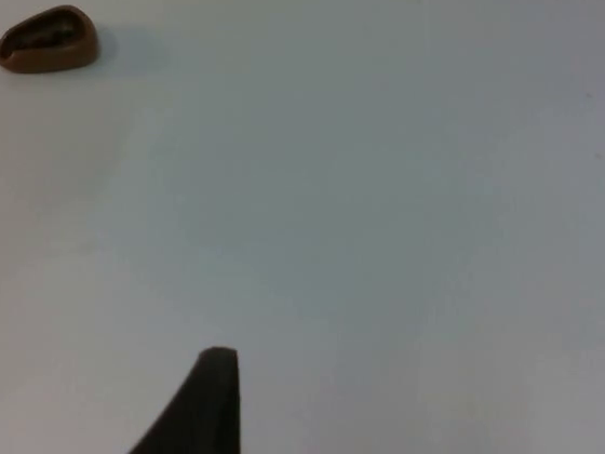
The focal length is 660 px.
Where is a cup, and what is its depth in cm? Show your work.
Pixel: (46, 40)
Edge pixels: (38, 13), (50, 71)
Size in pixels = √((50 - 38)² + (71 - 13)²) = 59 px
Actual size ≈ 5.4 cm
Depth = focal length × actual size / size in pixels = 660 × 5.4 / 59 = 60.4 cm
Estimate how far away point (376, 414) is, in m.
0.398
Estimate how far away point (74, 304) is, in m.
0.458
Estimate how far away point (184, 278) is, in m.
0.467
